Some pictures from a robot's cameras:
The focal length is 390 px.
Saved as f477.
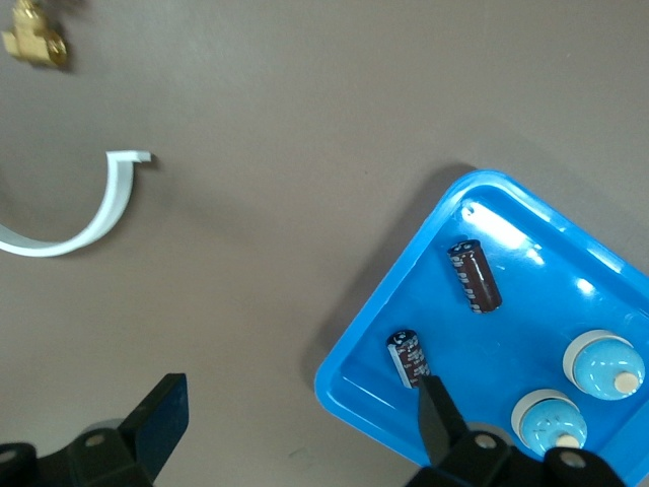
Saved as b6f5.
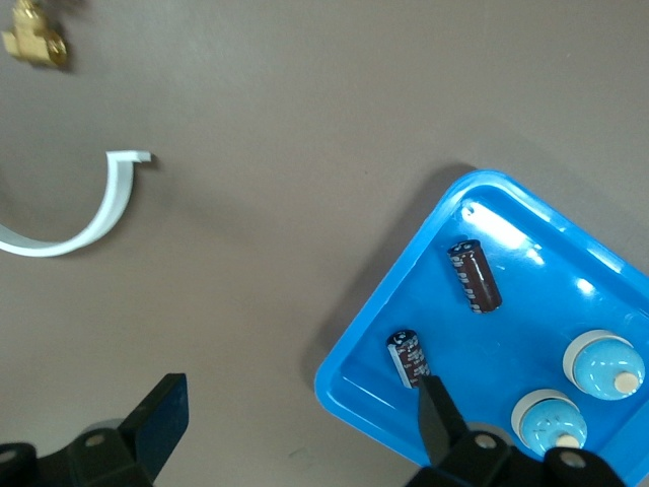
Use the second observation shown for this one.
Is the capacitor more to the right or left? Right
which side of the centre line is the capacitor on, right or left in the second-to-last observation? Right
